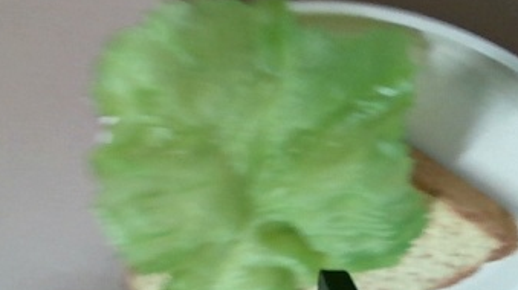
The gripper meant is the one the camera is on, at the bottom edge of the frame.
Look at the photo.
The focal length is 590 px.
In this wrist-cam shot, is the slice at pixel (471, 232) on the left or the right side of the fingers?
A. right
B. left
A
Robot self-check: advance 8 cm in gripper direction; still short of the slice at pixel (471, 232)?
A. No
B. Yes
A
